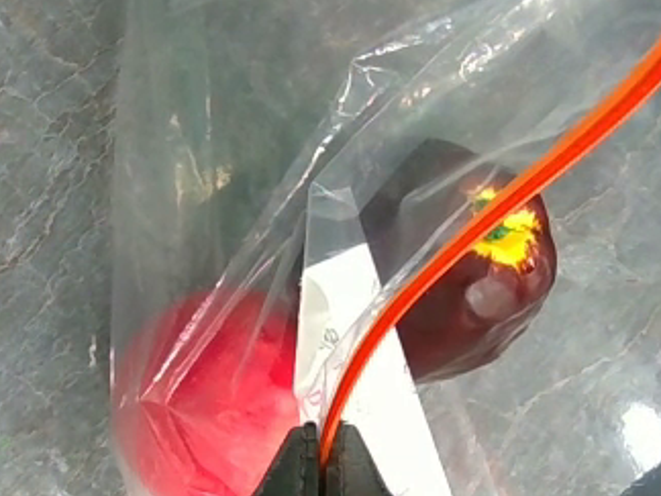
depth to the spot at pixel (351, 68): 12.7 inches
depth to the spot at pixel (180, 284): 11.9 inches
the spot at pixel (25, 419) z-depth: 11.2 inches
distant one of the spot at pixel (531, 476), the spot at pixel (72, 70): The spot at pixel (531, 476)
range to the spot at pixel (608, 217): 14.7 inches
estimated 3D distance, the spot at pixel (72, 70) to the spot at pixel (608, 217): 9.4 inches
